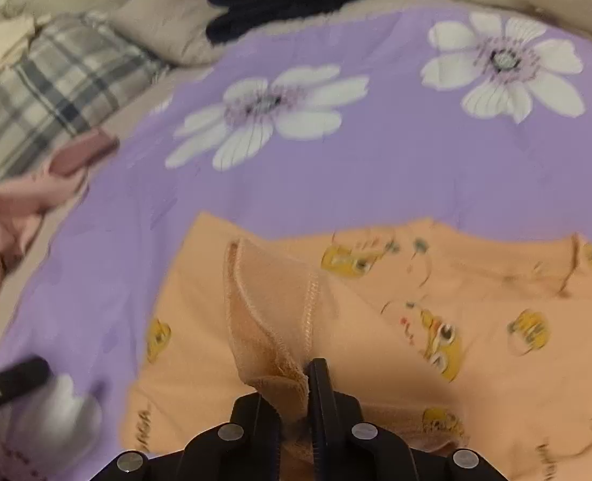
Q1. Camera-to-dark folded clothes located at [275, 7] range?
A1. about 48.6 centimeters

Q2. Tell me the distance from the viewpoint to pixel [537, 94].
A2. about 28.3 centimeters

Q3. Guess how far pixel [36, 201] is from the lens.
A3. about 36.1 centimeters

Q4. Is it the peach garment located at [484, 346] or pixel [354, 212] that's farther from the camera?
A4. pixel [354, 212]

Q5. What is the depth value of the purple floral sheet located at [125, 217]?
A5. about 30.6 centimeters

Q6. I'd like the distance from the camera to pixel [248, 410].
A6. about 7.7 centimeters

Q7. What depth would a depth sensor at the camera report for pixel [328, 234]?
A7. about 22.4 centimeters

